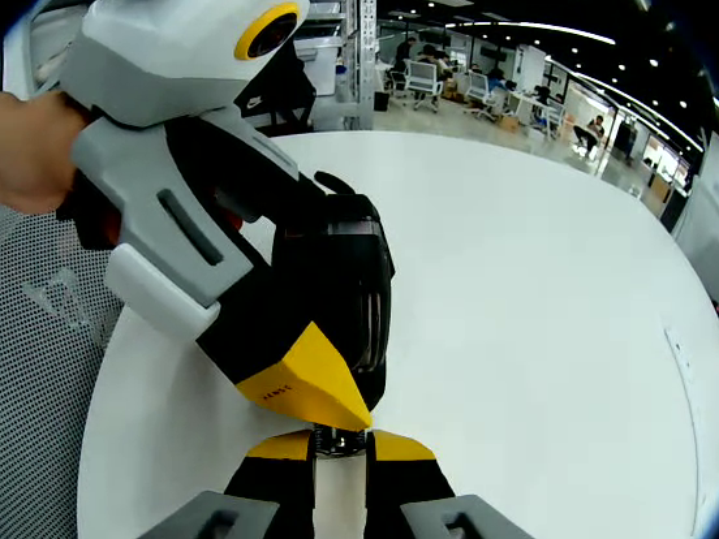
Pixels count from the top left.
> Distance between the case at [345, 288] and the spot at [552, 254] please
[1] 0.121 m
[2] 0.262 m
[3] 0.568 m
2
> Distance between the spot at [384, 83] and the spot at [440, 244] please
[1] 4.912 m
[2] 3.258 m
1
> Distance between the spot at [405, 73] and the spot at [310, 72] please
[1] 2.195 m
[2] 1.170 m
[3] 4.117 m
3
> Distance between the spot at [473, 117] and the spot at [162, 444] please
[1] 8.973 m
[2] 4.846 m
2
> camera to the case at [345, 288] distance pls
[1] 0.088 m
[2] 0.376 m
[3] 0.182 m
1
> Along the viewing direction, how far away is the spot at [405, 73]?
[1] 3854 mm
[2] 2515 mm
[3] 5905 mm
1
